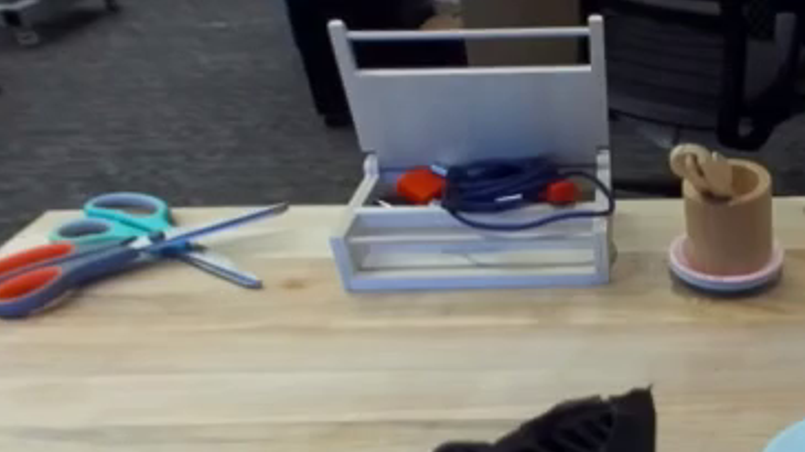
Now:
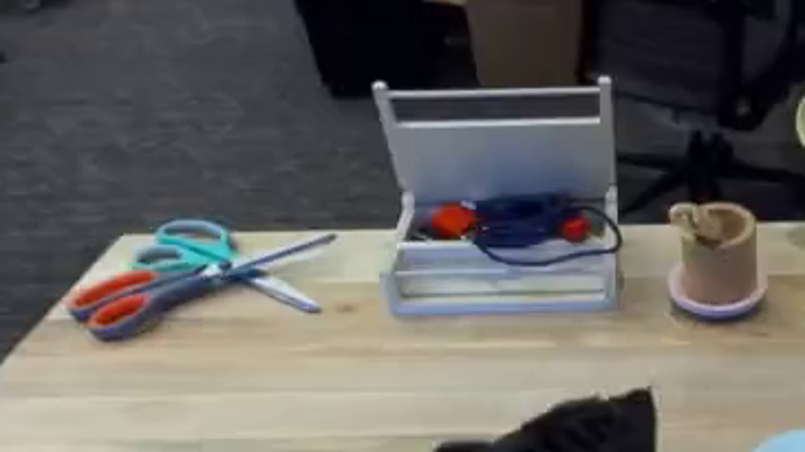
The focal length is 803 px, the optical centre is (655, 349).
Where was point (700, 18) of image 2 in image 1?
[702, 33]
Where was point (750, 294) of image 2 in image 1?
[765, 264]
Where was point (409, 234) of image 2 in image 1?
[369, 200]
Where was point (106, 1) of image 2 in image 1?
[107, 36]
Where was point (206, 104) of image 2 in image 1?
[199, 134]
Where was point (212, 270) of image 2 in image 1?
[141, 242]
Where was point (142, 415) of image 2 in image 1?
[35, 399]
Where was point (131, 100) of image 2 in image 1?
[123, 130]
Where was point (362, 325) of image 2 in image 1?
[312, 302]
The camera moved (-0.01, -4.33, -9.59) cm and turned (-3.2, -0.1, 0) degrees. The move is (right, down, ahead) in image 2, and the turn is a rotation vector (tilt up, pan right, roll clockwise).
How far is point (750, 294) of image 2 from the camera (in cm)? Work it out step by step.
Same point in image 1: (765, 264)
Lens distortion: small
With the camera's turn undone = (765, 264) rotated by (3.2, 0.1, 0) degrees = (767, 218)
Shift in y = 218 − 294 = -76 px
Pixels from centre = 218 − 349 = -131 px
Depth = (focal length × move down − pixels from centre × move ahead) ÷ shift = (803 × (-4.33) − (-131) × (-9.59)) ÷ (-76) = (-3476.99 − 1256.29) ÷ (-76) = -4733.28 ÷ (-76) = 62.3 cm
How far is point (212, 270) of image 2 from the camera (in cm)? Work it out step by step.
Same point in image 1: (141, 242)
Lens distortion: small
With the camera's turn undone = (141, 242) rotated by (3.2, 0.1, 0) degrees = (138, 196)
Shift in x = 138 − 212 = -74 px
Pixels from centre = 138 − 655 = -517 px
Depth = (focal length × move right − pixels from centre × move ahead) ÷ shift = (803 × (-0.01) − (-517) × (-9.59)) ÷ (-74) = (-8.03 − 4958.03) ÷ (-74) = -4966.06 ÷ (-74) = 67.1 cm
